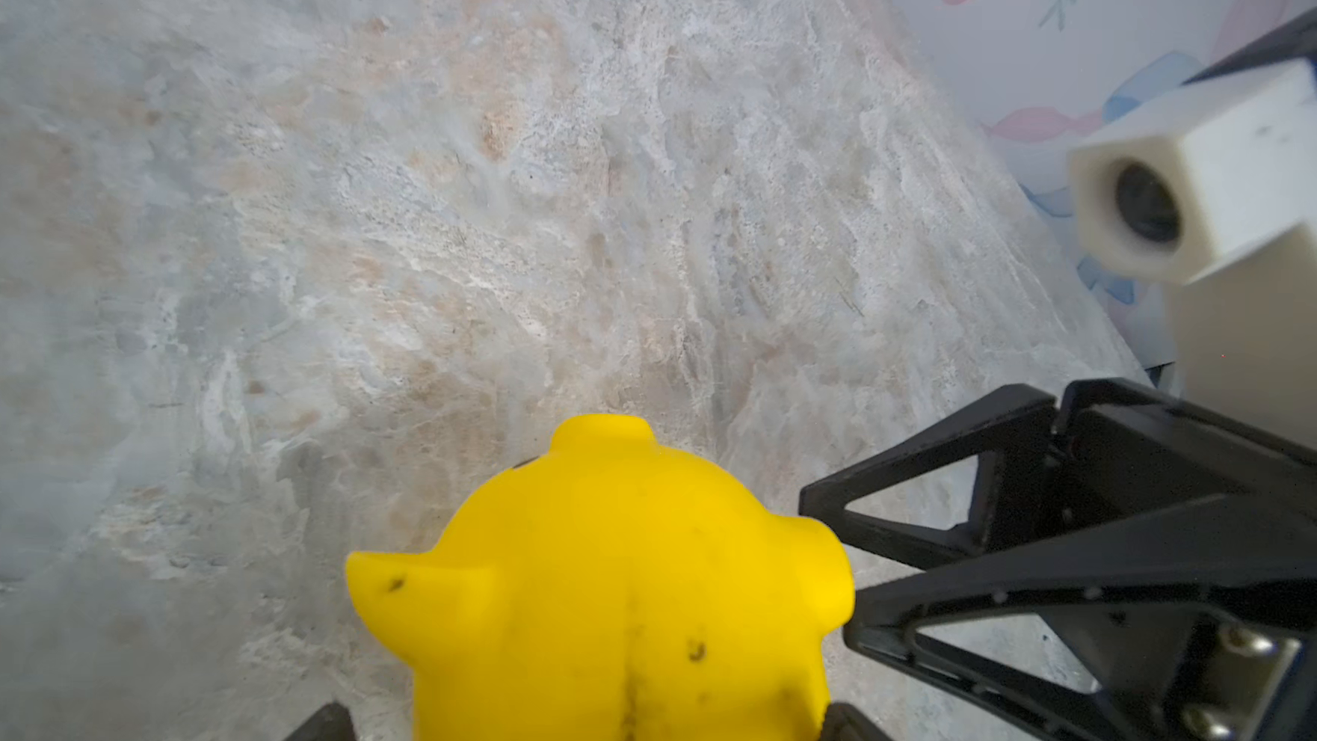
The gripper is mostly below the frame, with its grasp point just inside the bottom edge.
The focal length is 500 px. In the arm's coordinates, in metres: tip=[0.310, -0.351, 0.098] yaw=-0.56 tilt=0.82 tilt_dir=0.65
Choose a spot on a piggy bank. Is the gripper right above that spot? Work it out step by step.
Piggy bank: pixel (611, 615)
Going straight down, the gripper lands at: (589, 723)
Error right in the picture ≈ 0.001 m
Error up in the picture ≈ 0.018 m
Picture right, in the arm's axes = (cos(yaw), sin(yaw)) = (cos(-0.56), sin(-0.56)) = (0.847, -0.531)
Picture up, in the arm's axes = (-sin(yaw), cos(yaw)) = (0.531, 0.847)
Move = error right × picture right + error up × picture up = 0.001 × (0.847, -0.531) + 0.018 × (0.531, 0.847) = (0.010, 0.015) m
Target = tip + move = (0.310, -0.351) + (0.010, 0.015) = (0.320, -0.336) m
Distance to move = √(0.010² + 0.015²) = 0.018 m
Lined up (within 0.02 m)? 0.018 < 0.02, so yes
